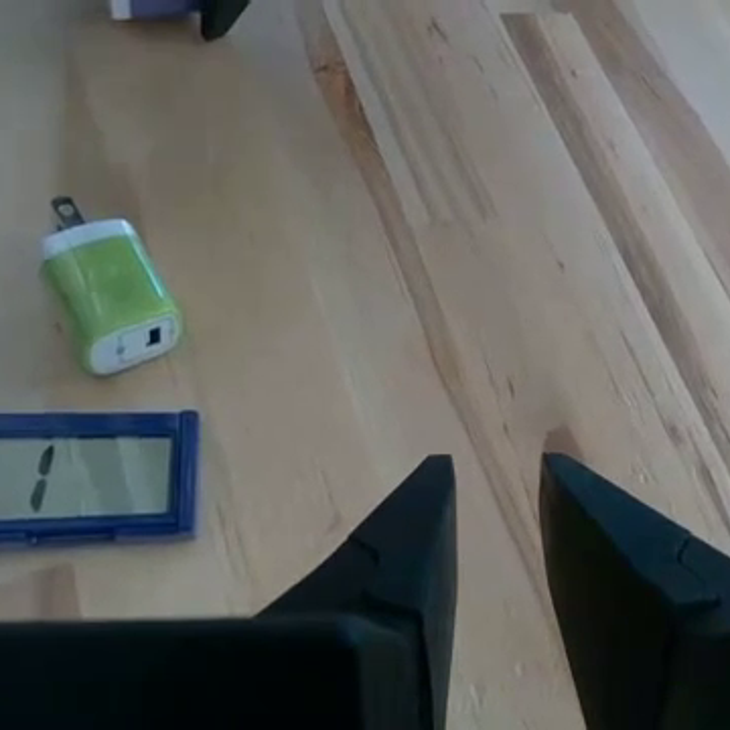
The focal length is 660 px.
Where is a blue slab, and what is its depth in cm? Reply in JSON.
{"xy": [63, 481], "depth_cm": 17.4}
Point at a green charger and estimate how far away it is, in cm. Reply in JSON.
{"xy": [110, 299], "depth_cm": 18.1}
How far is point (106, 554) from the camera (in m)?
0.181
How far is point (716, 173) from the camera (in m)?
0.322
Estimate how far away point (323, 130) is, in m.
0.262
